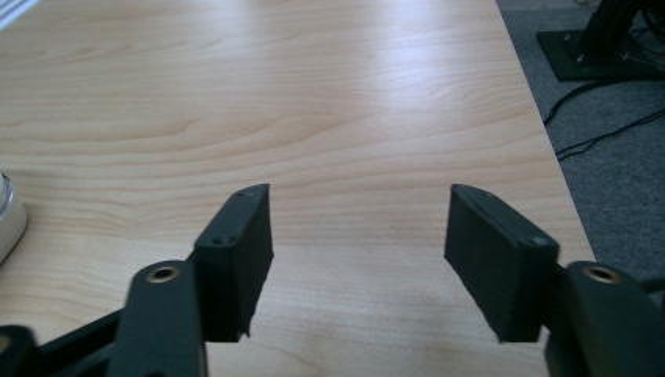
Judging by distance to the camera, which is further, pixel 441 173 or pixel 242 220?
pixel 441 173

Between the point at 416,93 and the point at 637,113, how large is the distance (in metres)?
1.263

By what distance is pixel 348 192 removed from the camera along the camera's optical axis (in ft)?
0.543

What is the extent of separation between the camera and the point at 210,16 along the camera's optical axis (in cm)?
30.2

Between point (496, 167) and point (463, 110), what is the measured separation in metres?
0.042

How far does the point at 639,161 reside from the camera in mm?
958

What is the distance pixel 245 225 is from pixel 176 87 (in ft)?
0.664

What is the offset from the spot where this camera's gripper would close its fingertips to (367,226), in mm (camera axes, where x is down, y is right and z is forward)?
(11, 7, 40)

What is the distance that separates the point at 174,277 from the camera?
0.066 metres

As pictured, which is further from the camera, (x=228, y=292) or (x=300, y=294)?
(x=300, y=294)

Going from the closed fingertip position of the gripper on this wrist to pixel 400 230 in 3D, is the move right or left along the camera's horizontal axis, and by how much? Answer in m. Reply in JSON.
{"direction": "right", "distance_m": 0.021}

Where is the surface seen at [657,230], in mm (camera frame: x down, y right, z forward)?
(103, 801, 833)

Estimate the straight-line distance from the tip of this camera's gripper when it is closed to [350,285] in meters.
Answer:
0.041

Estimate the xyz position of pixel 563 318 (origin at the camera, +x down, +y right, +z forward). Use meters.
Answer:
(0.026, 0.046, 0.067)

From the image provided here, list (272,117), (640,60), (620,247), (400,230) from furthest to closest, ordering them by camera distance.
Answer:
(640,60) → (620,247) → (272,117) → (400,230)

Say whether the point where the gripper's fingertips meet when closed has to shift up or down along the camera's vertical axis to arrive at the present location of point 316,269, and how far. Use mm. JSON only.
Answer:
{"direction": "down", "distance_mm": 28}

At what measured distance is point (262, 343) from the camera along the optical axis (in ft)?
0.419

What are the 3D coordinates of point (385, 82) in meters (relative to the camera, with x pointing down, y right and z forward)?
(-0.066, 0.033, 0.213)

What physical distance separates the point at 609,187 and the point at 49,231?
1172 millimetres

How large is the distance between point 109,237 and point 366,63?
182 millimetres

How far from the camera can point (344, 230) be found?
153 millimetres

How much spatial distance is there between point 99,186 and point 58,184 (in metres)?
0.027

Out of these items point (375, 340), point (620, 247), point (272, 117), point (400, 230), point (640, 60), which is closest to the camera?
point (375, 340)

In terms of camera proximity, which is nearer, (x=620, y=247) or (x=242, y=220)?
(x=242, y=220)

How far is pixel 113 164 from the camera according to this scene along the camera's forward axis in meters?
0.200

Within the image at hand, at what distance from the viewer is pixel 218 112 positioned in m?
0.216

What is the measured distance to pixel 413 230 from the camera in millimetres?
148
